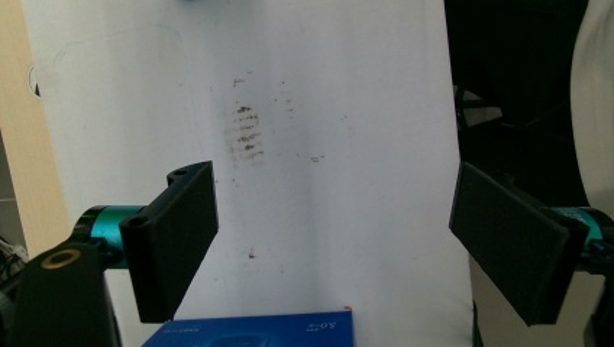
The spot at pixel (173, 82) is 0.0 cm above the table.
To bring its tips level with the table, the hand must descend 25.6 cm.
